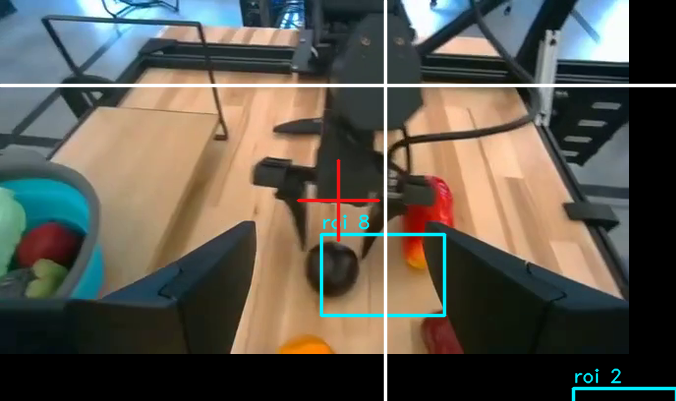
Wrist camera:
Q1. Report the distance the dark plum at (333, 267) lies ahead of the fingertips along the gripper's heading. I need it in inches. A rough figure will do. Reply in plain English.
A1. For the fingertips to be even with the dark plum at (333, 267), the arm must advance 7 inches.

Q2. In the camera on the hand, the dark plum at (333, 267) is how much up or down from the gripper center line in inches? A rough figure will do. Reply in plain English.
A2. The up/down move of the end effector in its own frame that lines it up with the dark plum at (333, 267) is 5 inches down.

